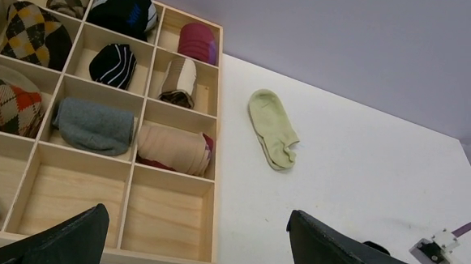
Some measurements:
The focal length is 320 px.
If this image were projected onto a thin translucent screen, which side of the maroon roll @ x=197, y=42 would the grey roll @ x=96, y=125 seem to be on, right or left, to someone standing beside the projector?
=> left
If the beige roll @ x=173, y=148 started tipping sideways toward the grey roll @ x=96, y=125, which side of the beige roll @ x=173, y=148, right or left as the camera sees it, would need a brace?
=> left
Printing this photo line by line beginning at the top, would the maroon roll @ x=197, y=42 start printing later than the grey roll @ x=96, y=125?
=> no
